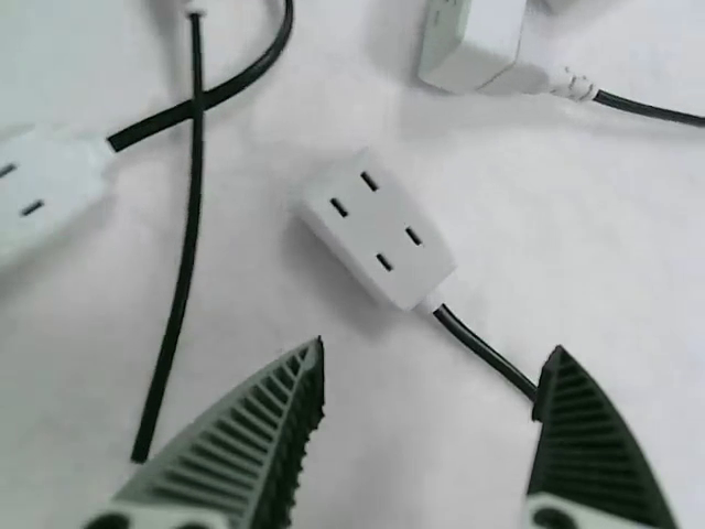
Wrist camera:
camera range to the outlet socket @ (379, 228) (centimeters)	16.5
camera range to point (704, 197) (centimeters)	21.1
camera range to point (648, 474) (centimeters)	8.8
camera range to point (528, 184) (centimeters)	19.7
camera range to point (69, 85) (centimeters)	16.5
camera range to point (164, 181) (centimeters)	17.1
